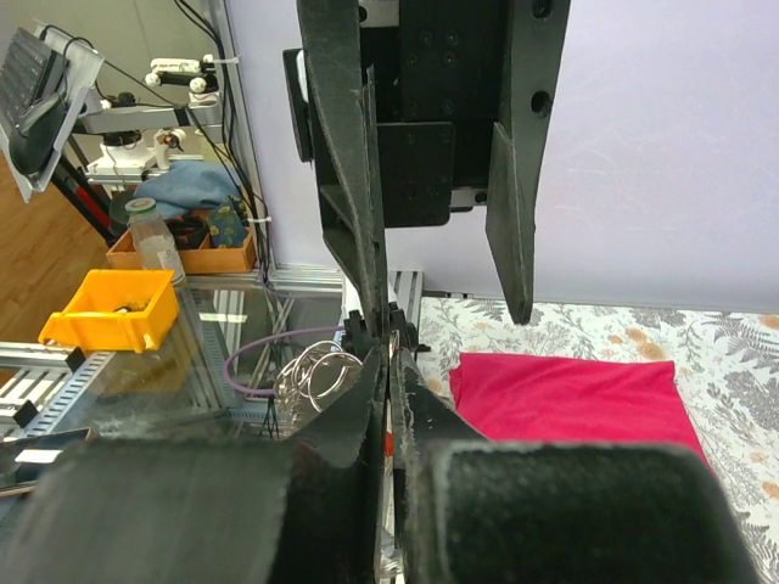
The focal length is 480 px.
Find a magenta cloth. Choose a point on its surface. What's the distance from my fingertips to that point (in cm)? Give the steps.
Where the fingertips would meet: pixel (391, 357), depth ≈ 14.9 cm
Magenta cloth: pixel (513, 396), depth ≈ 63.4 cm
Ahead = object depth − fingertip depth = 63.4 − 14.9 = 48.5 cm
Right of the fingertips ≈ 15.9 cm
Down from the fingertips ≈ 11.3 cm
Distance = √(ahead² + right² + down²) = √(48.5² + 15.9² + 11.3²) = 52.3 cm
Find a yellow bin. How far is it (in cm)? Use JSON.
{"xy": [139, 319], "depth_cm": 69.2}
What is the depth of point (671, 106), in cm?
68.4
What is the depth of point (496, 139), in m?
0.183
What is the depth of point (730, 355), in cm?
71.3
